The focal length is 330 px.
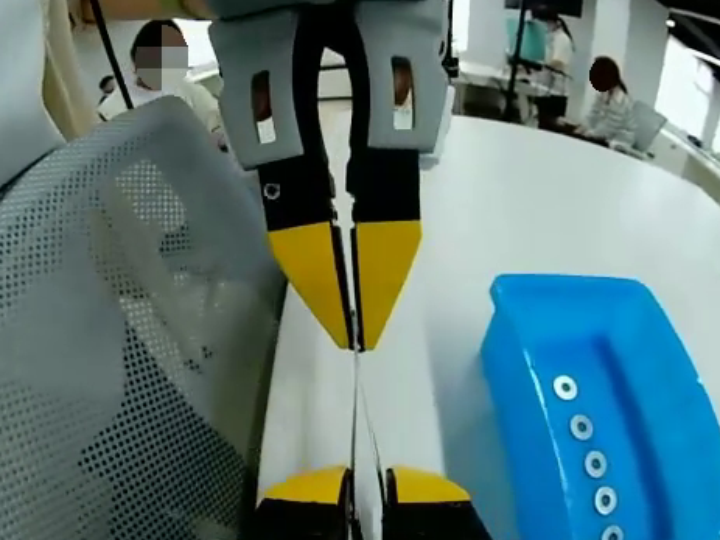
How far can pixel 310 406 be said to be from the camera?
159mm

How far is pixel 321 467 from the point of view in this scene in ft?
0.437

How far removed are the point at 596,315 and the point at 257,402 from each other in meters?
0.221

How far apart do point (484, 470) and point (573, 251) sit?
0.230m

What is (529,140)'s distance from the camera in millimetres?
534

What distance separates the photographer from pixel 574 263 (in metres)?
0.252

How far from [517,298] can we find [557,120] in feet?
8.198

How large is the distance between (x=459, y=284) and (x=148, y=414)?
0.217m

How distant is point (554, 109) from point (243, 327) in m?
2.634

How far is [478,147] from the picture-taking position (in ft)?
1.530

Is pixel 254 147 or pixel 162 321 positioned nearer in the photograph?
pixel 254 147

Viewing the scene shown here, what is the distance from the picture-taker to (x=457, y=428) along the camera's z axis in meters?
0.147

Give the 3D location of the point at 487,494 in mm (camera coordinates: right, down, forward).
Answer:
(61, 103, 120)

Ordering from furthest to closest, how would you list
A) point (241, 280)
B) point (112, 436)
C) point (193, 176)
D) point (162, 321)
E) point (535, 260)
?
1. point (535, 260)
2. point (241, 280)
3. point (193, 176)
4. point (162, 321)
5. point (112, 436)

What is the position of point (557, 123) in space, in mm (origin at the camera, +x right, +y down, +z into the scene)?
(1386, -1093, 1880)

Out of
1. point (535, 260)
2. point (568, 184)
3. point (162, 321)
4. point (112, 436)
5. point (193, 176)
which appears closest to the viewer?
point (112, 436)

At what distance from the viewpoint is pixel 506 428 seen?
0.137 meters

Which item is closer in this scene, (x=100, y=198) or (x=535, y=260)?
(x=100, y=198)

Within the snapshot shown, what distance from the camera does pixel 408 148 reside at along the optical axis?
0.094 m

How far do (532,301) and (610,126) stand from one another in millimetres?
2064

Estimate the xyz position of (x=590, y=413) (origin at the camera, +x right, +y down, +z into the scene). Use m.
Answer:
(0.134, 0.079, 0.143)

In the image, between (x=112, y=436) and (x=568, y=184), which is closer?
(x=112, y=436)

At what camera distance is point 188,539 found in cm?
11.2
